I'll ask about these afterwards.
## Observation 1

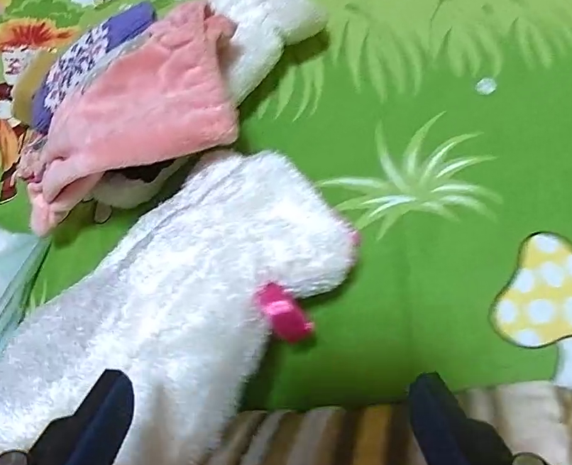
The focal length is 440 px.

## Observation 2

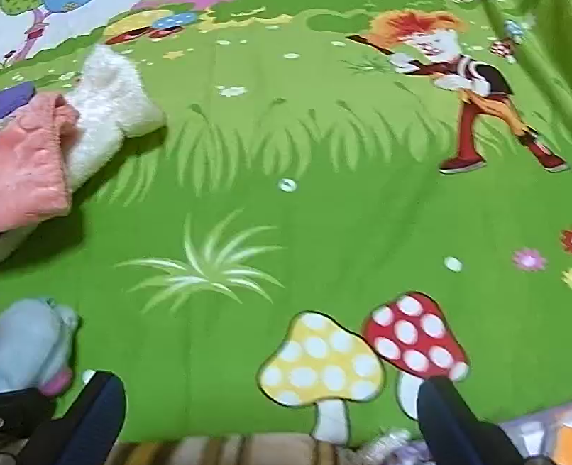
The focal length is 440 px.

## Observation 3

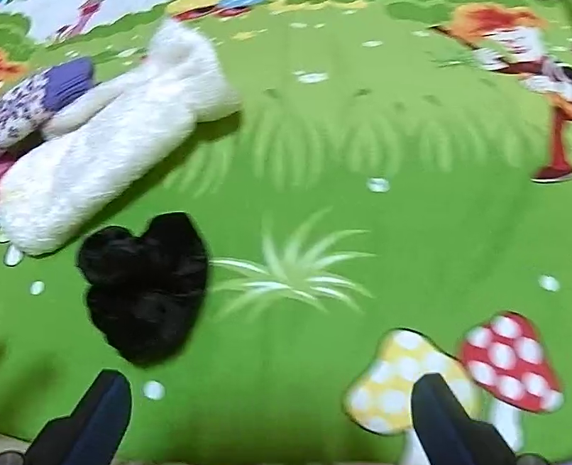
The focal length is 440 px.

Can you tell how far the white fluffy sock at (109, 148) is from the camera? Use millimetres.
263 millimetres
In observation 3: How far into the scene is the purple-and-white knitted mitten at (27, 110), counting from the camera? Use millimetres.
287 millimetres
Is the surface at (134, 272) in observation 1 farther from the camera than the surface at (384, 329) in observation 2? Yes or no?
no
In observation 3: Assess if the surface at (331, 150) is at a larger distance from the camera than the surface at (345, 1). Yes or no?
no
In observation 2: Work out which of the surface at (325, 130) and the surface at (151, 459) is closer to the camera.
the surface at (151, 459)
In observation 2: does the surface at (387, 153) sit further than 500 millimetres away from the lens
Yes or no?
no
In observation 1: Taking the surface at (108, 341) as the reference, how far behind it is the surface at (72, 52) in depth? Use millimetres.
150 millimetres
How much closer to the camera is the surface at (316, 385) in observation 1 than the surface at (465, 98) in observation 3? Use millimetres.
120 millimetres
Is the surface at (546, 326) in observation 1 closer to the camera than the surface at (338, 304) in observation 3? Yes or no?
yes
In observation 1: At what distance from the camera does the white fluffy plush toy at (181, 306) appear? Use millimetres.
157 millimetres
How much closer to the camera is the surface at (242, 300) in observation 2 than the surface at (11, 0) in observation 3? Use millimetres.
247 millimetres
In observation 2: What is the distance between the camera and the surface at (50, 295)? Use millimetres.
257 millimetres
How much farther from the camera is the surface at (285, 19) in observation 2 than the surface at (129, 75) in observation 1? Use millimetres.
234 millimetres
